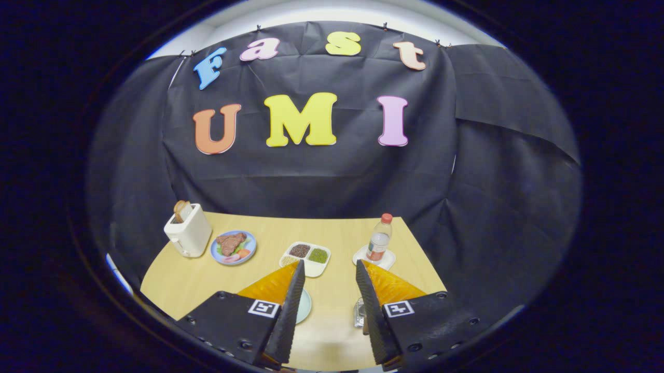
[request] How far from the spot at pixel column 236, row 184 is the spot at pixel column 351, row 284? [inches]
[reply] 30.5
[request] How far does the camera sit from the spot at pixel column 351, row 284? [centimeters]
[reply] 43.4
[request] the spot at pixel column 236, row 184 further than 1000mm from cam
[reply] nope
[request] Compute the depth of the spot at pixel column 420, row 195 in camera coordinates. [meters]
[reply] 0.897
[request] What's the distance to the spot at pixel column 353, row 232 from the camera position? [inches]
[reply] 27.4
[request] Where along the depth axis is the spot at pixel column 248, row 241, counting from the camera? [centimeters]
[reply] 56.4
